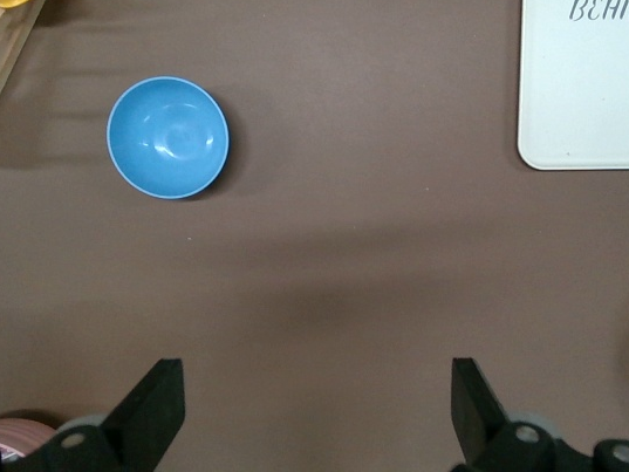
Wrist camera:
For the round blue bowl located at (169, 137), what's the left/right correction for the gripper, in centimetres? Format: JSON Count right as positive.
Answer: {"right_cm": -20.2}
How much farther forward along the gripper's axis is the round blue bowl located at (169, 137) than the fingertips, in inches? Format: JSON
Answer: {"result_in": 15.0}
